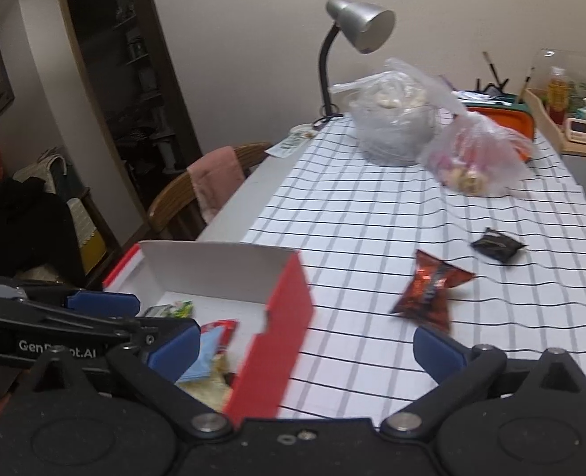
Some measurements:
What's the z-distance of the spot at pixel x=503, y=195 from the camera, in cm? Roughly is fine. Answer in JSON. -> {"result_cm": 55}
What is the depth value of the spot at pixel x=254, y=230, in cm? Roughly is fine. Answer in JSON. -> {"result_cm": 63}
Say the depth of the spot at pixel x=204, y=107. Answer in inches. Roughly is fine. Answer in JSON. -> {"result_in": 49}
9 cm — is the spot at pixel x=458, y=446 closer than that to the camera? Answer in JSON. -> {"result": true}
